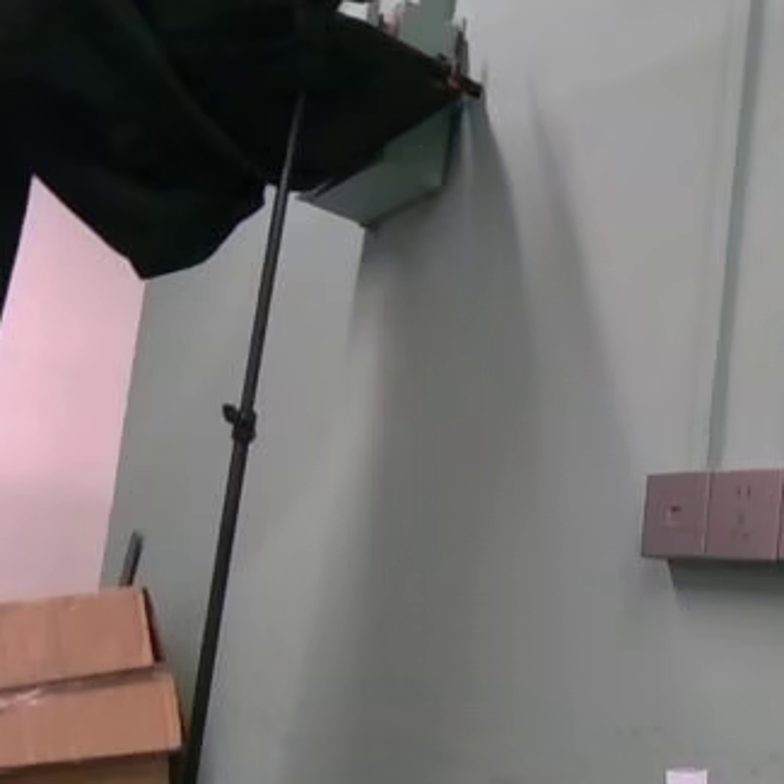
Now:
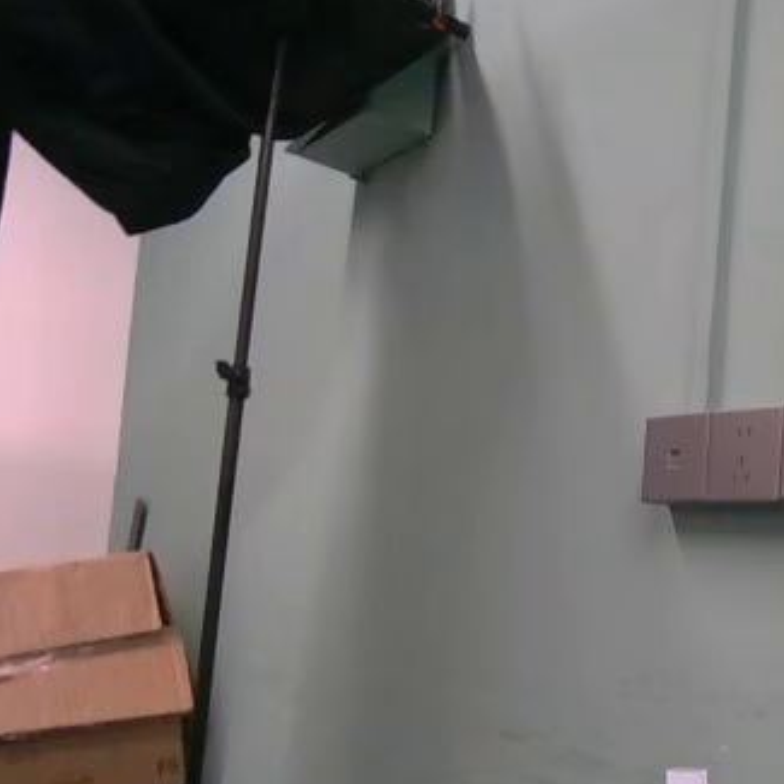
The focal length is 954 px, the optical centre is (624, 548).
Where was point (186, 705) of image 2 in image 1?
[175, 743]
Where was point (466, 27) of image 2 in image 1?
[479, 87]
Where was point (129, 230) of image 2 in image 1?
[142, 274]
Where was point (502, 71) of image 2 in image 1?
[513, 129]
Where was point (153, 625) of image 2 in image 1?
[144, 662]
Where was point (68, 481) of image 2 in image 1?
[64, 513]
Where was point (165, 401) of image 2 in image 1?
[165, 437]
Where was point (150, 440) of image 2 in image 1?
[149, 475]
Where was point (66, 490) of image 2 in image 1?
[62, 523]
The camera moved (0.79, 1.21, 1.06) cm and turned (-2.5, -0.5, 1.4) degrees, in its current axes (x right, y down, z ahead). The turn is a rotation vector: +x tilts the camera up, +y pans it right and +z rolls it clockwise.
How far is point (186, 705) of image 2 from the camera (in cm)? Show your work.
Same point in image 1: (175, 743)
Lens distortion: small
Corrected for the turn = (175, 743) rotated by (2.5, 0.5, -1.4) degrees = (193, 710)
Parallax in x = 193 − 186 = 7 px, too small to triangulate
Depth ≈ 171.1 cm
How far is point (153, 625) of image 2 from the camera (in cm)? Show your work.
Same point in image 1: (144, 662)
Lens distortion: small
Corrected for the turn = (144, 662) rotated by (2.5, 0.5, -1.4) degrees = (159, 631)
Parallax in x = 159 − 153 = 6 px, too small to triangulate
Depth ≈ 173.4 cm
